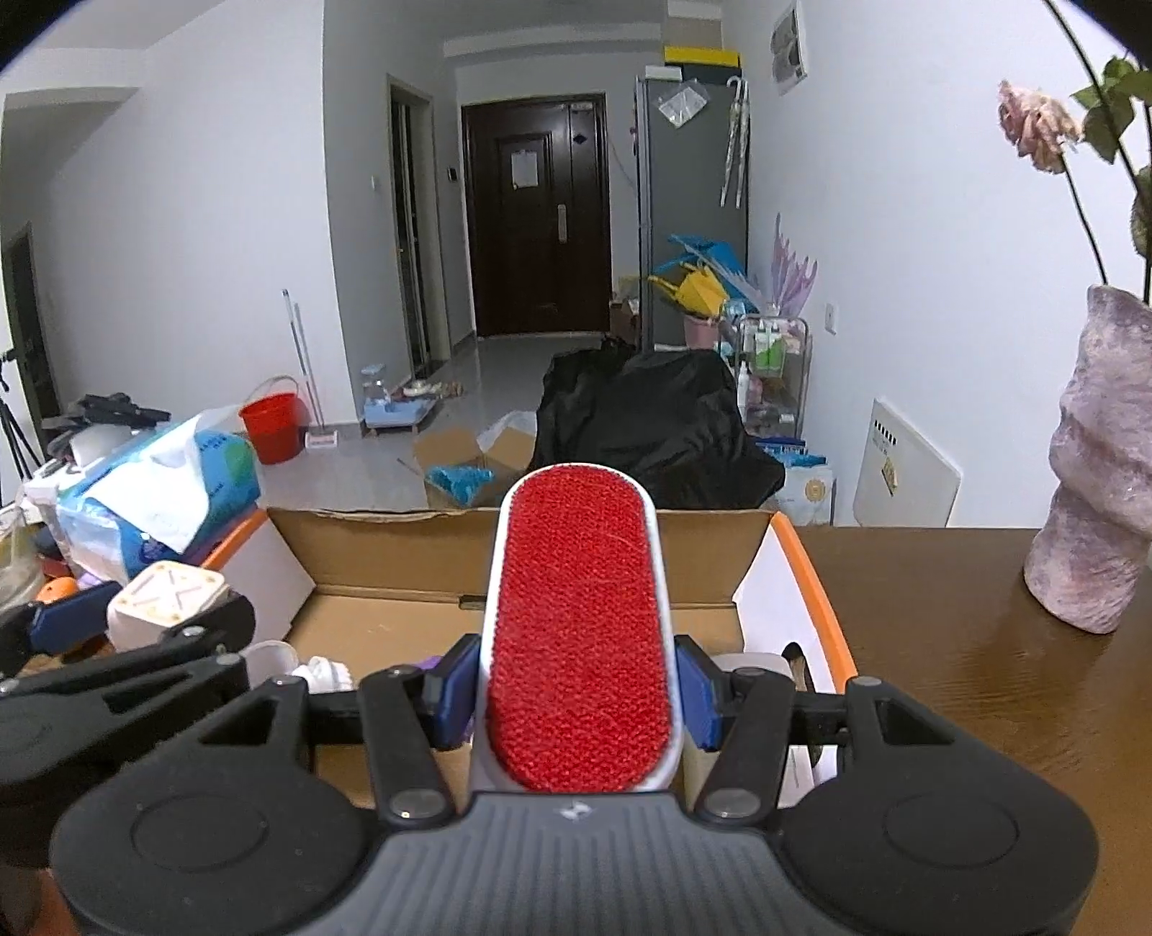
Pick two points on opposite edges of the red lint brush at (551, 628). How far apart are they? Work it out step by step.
Physical size ≈ 4.8 cm
Edges: (483, 627), (672, 630)
Apparent size = √((672 − 483)² + (630 − 627)²) = 189 px
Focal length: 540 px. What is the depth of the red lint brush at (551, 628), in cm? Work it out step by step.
Distance = focal length × physical size / apparent size = 540 × 4.8 / 189 = 13.7 cm
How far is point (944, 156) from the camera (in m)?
0.690
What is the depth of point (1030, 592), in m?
0.311
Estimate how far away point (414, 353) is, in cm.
335.3
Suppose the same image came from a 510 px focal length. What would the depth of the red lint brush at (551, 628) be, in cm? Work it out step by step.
Distance = focal length × physical size / apparent size = 510 × 4.8 / 189 = 13.0 cm
